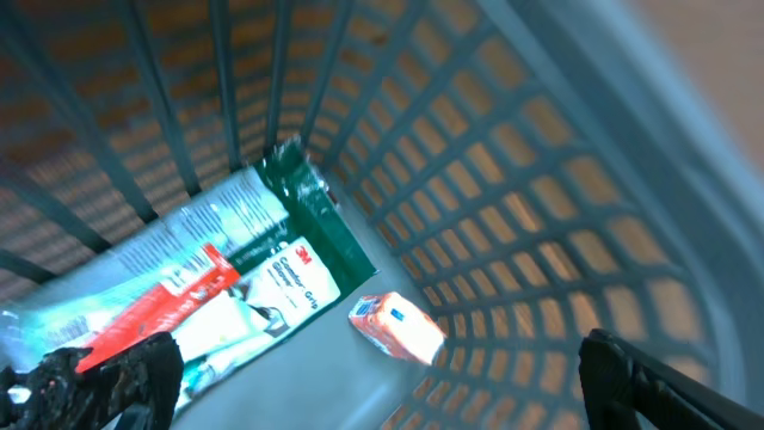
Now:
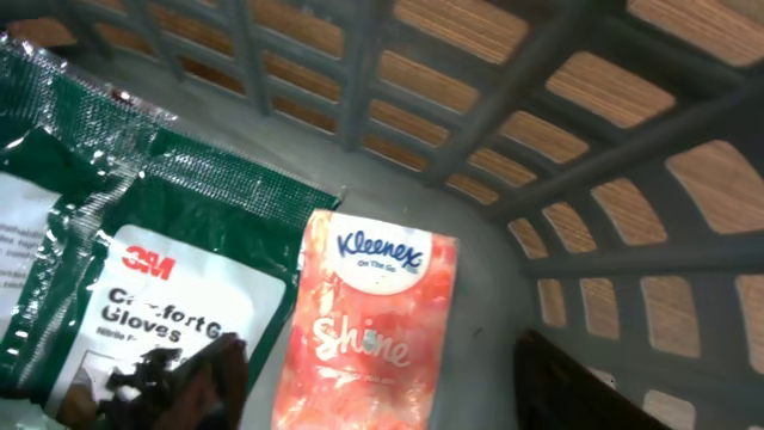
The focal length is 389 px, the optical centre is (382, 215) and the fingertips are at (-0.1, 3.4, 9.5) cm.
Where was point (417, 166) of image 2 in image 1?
[415, 276]
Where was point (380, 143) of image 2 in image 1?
[408, 260]
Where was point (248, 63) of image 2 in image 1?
[383, 211]
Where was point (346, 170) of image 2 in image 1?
[386, 262]
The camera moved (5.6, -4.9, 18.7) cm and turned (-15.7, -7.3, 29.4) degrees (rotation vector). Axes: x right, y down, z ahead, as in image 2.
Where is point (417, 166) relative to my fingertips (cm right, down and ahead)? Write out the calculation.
Same point in image 1: (415, 276)
Lens distortion: small
Corrected for the turn = (415, 276) rotated by (15.7, 7.3, -29.4) degrees = (463, 136)
Shift in x = 463 - 417 = 46 px
Pixels from centre = 463 - 382 = 81 px
Depth = (focal length * move right - pixels from centre * move ahead) / shift = (389 * 5.6 - 81 * 18.7) / 46 = (2178.4 - 1514.7) / 46 = 663.7 / 46 = 14.4 cm
Right of the camera = (x - centre x) * depth / focal length = (417 - 382) * 14.4 / 389 = 1.3 cm
Down from the camera = (y - centre y) * depth / focal length = (166 - 215) * 14.4 / 389 = -1.8 cm
From the fingertips = (right, down, depth) - fingertips = (1.3, -1.8, 14.4) - (-0.1, 3.4, 9.5) = (1.4, -5.2, 4.9) cm
Between the fingers? no
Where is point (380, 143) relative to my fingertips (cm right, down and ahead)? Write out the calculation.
Same point in image 1: (408, 260)
Lens distortion: small
Corrected for the turn = (408, 260) rotated by (15.7, 7.3, -29.4) degrees = (449, 125)
Shift in x = 449 - 380 = 69 px
Pixels from centre = 449 - 382 = 67 px
Depth = (focal length * move right - pixels from centre * move ahead) / shift = (389 * 5.6 - 67 * 18.7) / 69 = (2178.4 - 1252.9) / 69 = 925.5 / 69 = 13.4 cm
Right of the camera = (x - centre x) * depth / focal length = (380 - 382) * 13.4 / 389 = -0.1 cm
Down from the camera = (y - centre y) * depth / focal length = (143 - 215) * 13.4 / 389 = -2.5 cm
From the fingertips = (right, down, depth) - fingertips = (-0.1, -2.5, 13.4) - (-0.1, 3.4, 9.5) = (0.0, -5.9, 3.9) cm
Between the fingers? no
